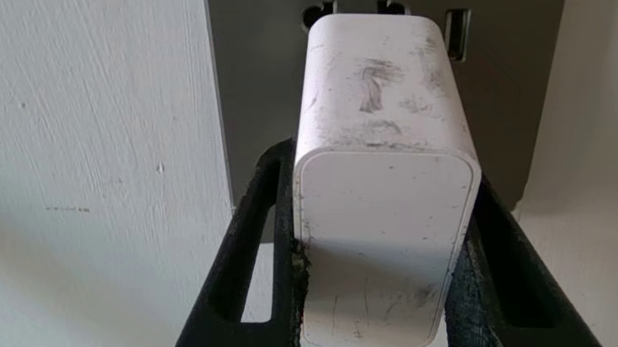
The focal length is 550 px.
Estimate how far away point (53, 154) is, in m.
0.153
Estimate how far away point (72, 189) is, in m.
0.160
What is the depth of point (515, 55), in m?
0.138
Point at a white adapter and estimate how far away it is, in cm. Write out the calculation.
Pixel: (387, 175)
Opposite edges: (294, 177), (477, 188)
Apparent size = √((477 - 294)² + (188 - 177)²) = 183 px
Real size ≈ 3.0 cm
Distance = focal length × real size / apparent size = 550 × 3.0 / 183 = 9.0 cm
